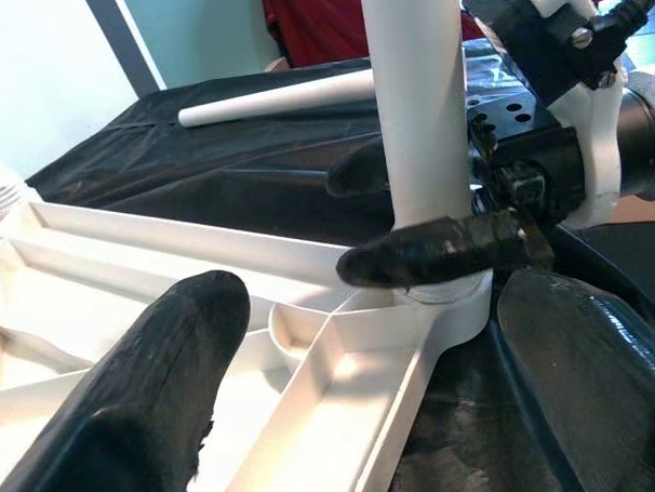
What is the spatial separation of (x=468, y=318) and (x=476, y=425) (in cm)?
4.4

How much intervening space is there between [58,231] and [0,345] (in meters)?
0.112

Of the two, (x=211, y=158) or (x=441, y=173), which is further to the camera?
(x=211, y=158)

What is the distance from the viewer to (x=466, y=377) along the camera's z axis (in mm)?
196

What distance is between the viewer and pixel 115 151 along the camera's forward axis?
1.607 ft

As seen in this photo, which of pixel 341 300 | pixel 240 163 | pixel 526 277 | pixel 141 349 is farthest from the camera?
pixel 240 163

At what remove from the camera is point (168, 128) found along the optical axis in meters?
0.508

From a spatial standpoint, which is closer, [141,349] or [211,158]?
[141,349]

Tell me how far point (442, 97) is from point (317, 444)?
0.140m

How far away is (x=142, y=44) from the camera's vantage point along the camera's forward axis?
0.868 metres

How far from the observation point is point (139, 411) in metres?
0.060

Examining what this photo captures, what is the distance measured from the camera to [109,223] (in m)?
0.324

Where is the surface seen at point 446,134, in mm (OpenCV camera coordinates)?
(42, -39, 153)

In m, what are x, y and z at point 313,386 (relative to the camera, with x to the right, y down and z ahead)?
(-0.006, 0.060, 0.188)

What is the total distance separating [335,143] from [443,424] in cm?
24.2

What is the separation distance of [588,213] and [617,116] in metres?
0.038

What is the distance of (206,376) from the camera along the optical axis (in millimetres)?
80

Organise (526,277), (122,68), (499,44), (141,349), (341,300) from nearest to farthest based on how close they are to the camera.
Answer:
1. (141,349)
2. (526,277)
3. (499,44)
4. (341,300)
5. (122,68)

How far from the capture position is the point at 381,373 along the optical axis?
0.632 feet

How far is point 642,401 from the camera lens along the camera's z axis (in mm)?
59

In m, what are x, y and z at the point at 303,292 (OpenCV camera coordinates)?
(-0.014, 0.026, 0.249)

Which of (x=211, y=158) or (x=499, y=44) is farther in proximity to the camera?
(x=211, y=158)
